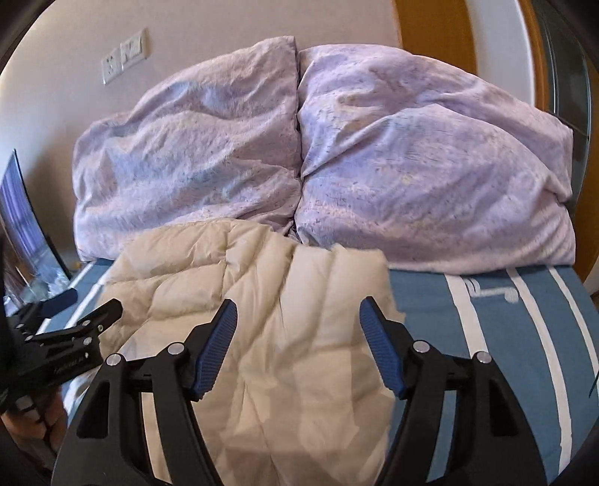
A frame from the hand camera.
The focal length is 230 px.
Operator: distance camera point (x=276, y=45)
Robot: 25.6 cm
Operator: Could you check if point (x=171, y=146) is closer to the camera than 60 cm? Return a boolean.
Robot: true
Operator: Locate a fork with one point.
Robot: not in view
